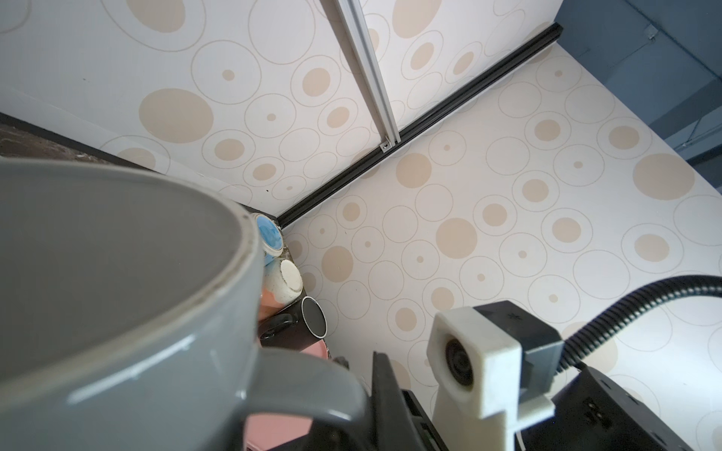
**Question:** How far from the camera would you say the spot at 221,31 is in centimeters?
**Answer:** 35.5 cm

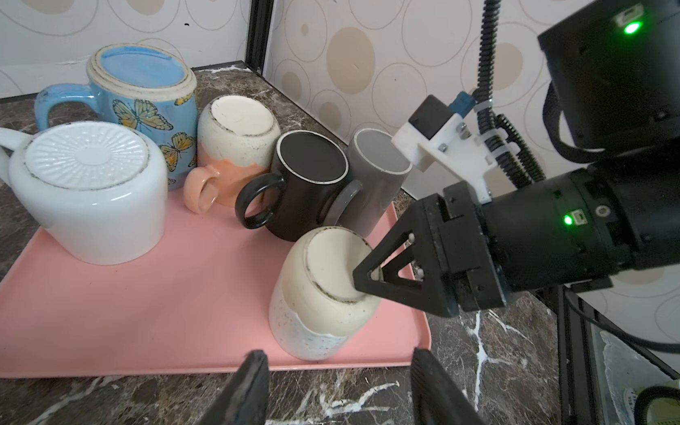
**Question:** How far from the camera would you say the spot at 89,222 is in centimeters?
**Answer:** 19.5 cm

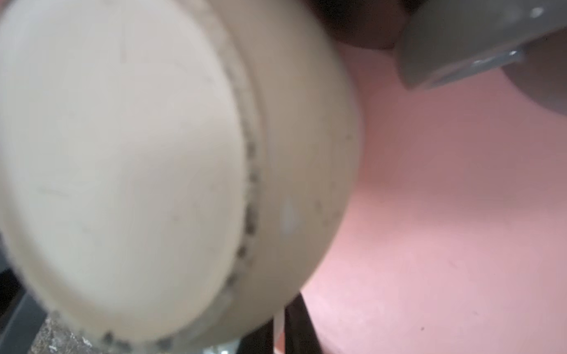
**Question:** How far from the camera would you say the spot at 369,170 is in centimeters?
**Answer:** 12.6 cm

